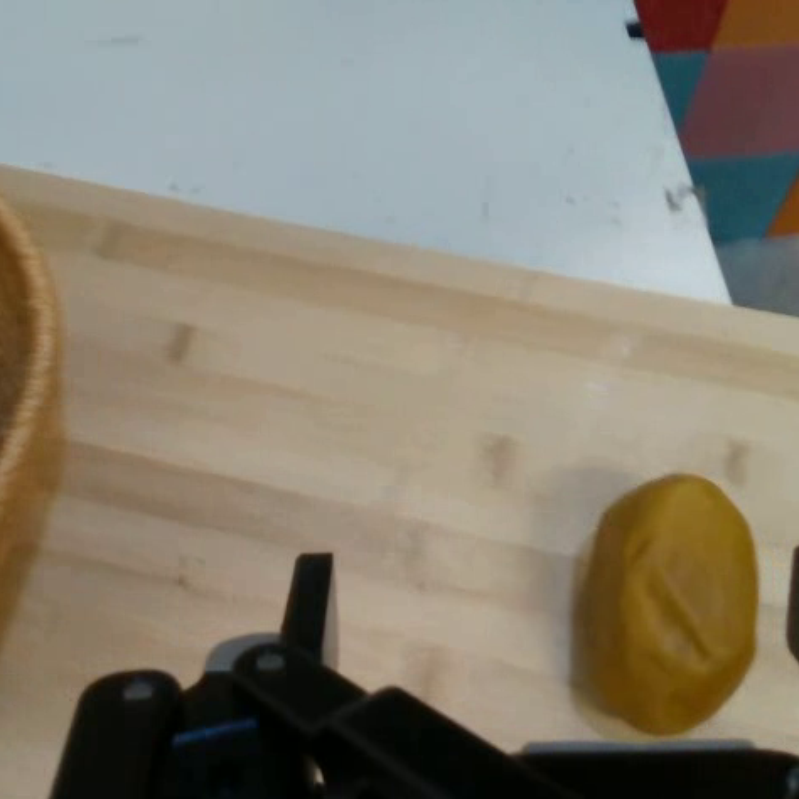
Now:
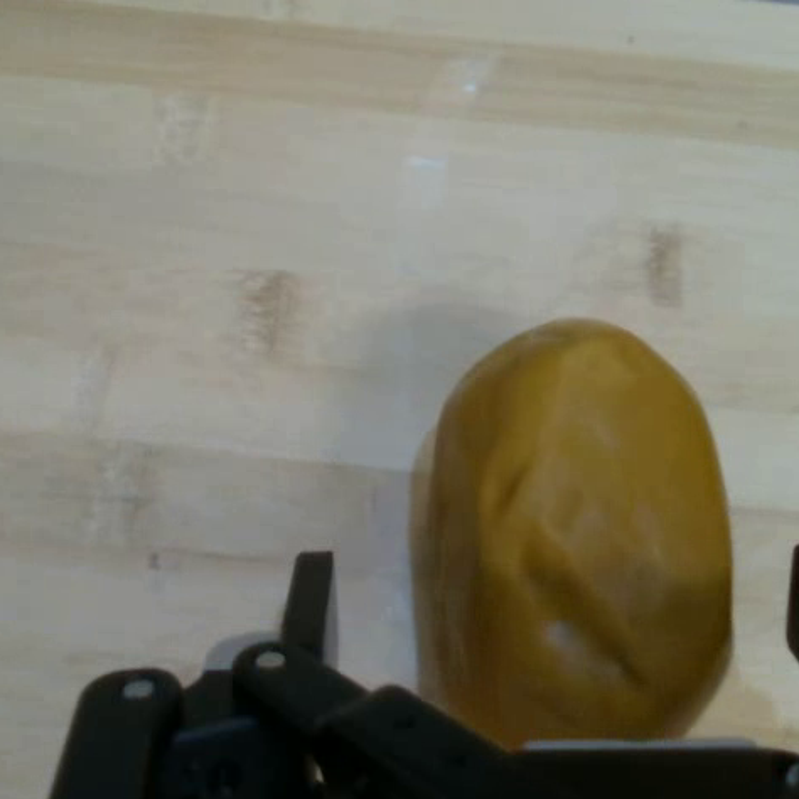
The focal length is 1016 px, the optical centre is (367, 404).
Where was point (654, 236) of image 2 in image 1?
[731, 445]
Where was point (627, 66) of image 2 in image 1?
[722, 347]
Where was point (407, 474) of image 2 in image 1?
[572, 558]
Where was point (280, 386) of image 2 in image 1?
[500, 500]
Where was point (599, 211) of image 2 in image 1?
[699, 427]
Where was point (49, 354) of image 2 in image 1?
[369, 465]
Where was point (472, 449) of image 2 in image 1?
[621, 529]
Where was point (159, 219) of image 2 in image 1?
[436, 399]
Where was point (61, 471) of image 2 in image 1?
[371, 530]
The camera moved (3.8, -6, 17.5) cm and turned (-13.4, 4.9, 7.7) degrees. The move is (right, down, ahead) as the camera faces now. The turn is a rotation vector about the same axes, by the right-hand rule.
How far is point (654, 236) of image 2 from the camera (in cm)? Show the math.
Match in image 1: (731, 445)
Lens distortion: small
With the camera's turn undone = (731, 445) rotated by (13.4, -4.9, -7.7) degrees = (629, 164)
Shift in y = 164 - 236 = -72 px
Pixels from centre = 164 - 404 = -240 px
Depth = (focal length * move down - pixels from centre * move ahead) / shift = (1016 * (-6) - (-240) * 17.5) / (-72) = (-6096 - (-4200)) / (-72) = -1896 / (-72) = 26.3 cm
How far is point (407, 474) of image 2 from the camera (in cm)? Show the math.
Match in image 1: (572, 558)
Lens distortion: small
With the camera's turn undone = (572, 558) rotated by (13.4, -4.9, -7.7) degrees = (484, 297)
Shift in y = 297 - 474 = -177 px
Pixels from centre = 297 - 404 = -107 px
Depth = (focal length * move down - pixels from centre * move ahead) / shift = (1016 * (-6) - (-107) * 17.5) / (-177) = (-6096 - (-1872.5)) / (-177) = -4223.5 / (-177) = 23.9 cm
